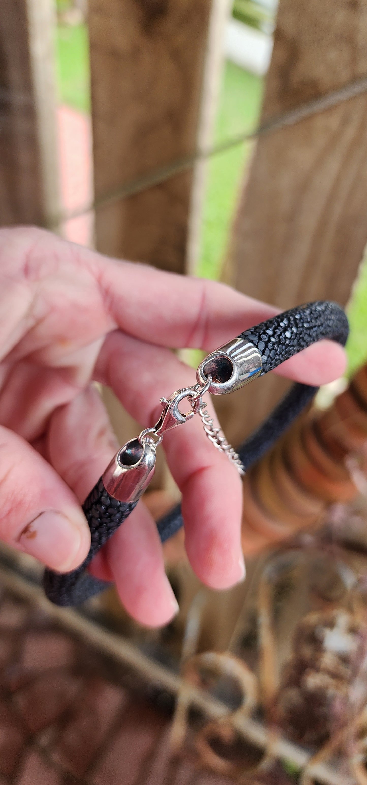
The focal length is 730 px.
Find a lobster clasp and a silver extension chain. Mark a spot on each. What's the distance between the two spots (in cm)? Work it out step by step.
Lobster clasp: pixel (174, 411), depth: about 12.4 cm
Silver extension chain: pixel (219, 439), depth: about 13.8 cm
Offset across the image: about 1.0 cm
Depth offset = 13.8 - 12.4 = 1.4 cm
Total distance = sqrt(offset across the image^2 + depth offset^2) = sqrt(1.0^2 + 1.4^2) = 1.7 cm
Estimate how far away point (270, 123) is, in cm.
16.0
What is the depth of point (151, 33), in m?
0.163
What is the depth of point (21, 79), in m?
0.178
